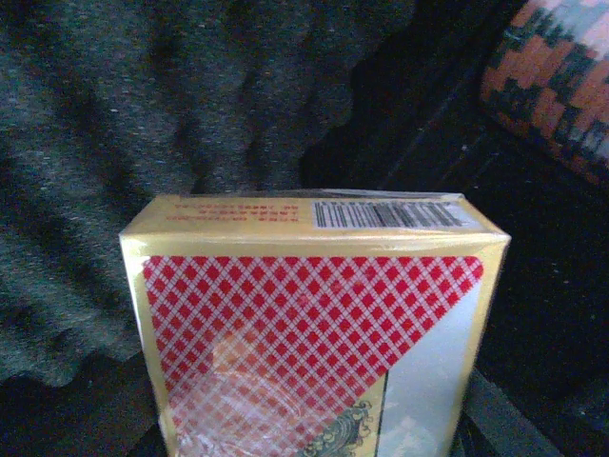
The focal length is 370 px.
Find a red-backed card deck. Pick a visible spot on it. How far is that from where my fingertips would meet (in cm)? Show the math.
Where the fingertips would meet: pixel (309, 360), depth ≈ 9.5 cm
Red-backed card deck: pixel (314, 325), depth ≈ 6.6 cm
Ahead = object depth - fingertip depth = 6.6 - 9.5 = -2.9 cm
Right of the fingertips ≈ 0.1 cm
Down from the fingertips ≈ -1.7 cm
Distance = √(ahead² + right² + down²) = √((-2.9)² + 0.1² + (-1.7)²) = 3.4 cm
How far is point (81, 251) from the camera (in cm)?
9.7
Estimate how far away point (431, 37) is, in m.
0.110
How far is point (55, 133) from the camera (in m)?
0.072
